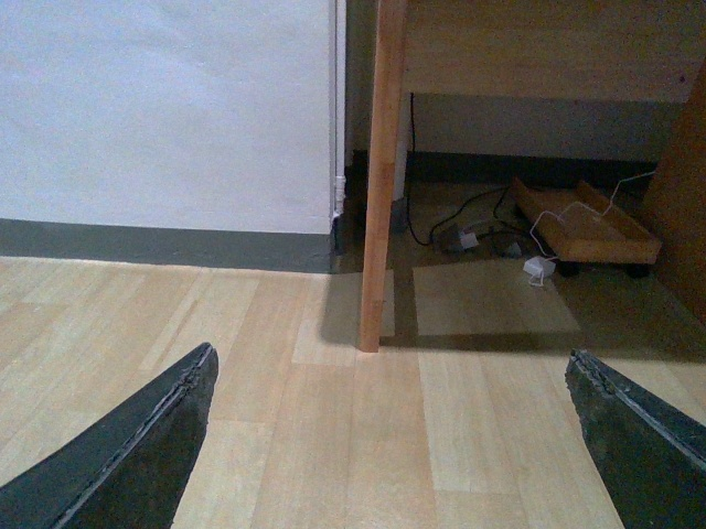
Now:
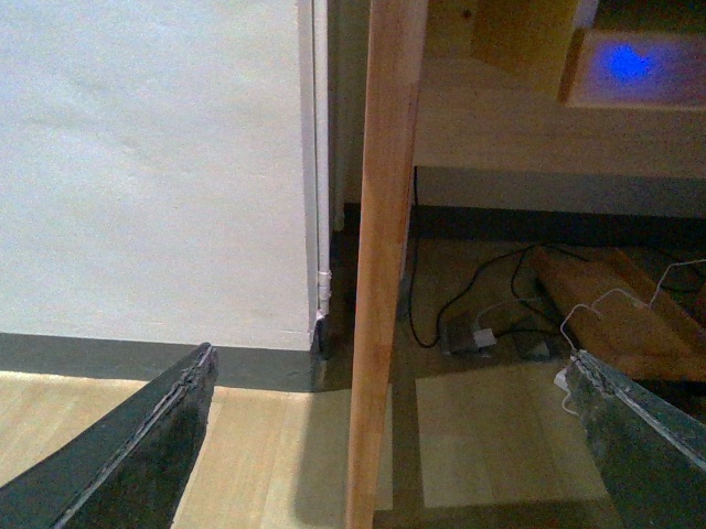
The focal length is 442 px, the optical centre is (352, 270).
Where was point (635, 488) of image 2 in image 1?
on the gripper
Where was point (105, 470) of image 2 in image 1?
on the gripper
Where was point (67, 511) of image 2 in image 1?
on the gripper
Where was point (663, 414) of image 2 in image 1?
on the gripper
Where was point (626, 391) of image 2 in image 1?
on the gripper
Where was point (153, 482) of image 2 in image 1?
on the gripper
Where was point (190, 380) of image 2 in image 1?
on the gripper
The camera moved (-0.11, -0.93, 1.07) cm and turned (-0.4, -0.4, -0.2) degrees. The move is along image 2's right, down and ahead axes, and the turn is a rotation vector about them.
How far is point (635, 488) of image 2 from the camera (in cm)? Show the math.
Match in image 1: it moves with the camera, so can't triangulate
Depth ≈ 8.1 cm
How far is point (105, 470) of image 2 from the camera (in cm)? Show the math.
Match in image 1: it moves with the camera, so can't triangulate
Depth ≈ 6.4 cm
